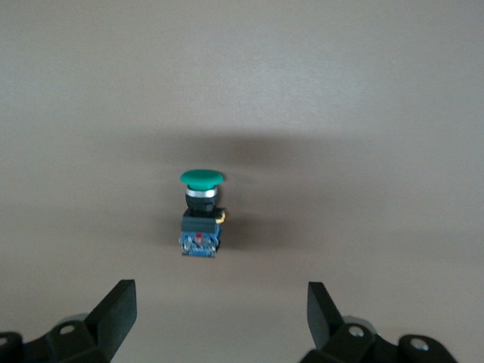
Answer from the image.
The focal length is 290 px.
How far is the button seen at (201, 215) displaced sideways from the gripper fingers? Left by 0.027 m
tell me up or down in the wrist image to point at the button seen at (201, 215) Up
